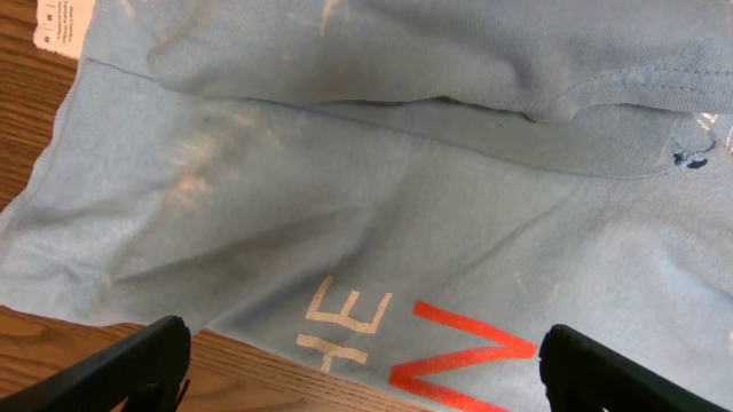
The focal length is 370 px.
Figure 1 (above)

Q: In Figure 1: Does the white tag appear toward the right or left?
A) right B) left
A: B)
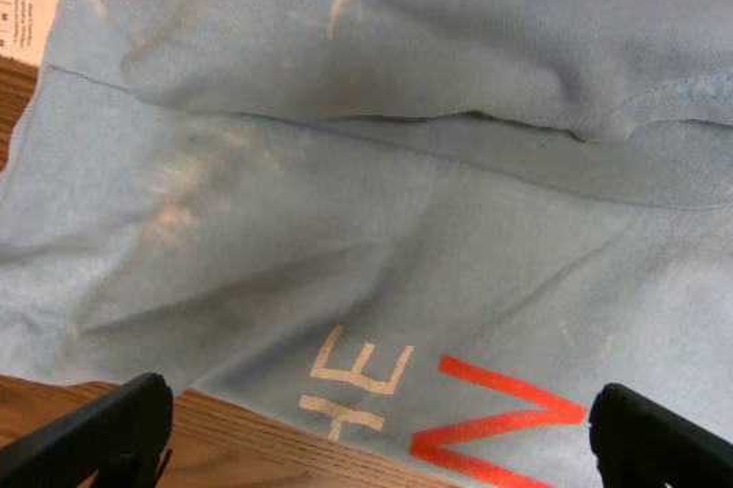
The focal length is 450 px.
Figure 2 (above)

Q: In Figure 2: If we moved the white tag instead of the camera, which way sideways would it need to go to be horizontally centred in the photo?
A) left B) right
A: B)
